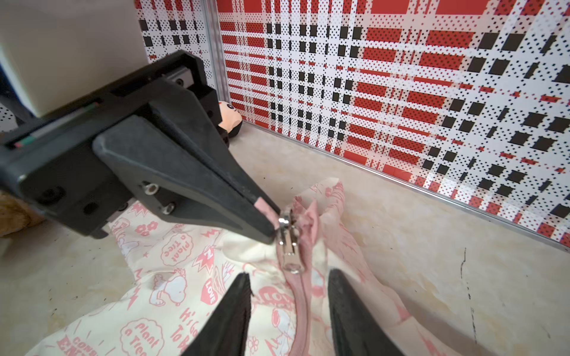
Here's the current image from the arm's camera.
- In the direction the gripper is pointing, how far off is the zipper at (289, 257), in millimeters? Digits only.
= 14
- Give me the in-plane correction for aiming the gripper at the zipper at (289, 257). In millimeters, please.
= 1 right, 5 up
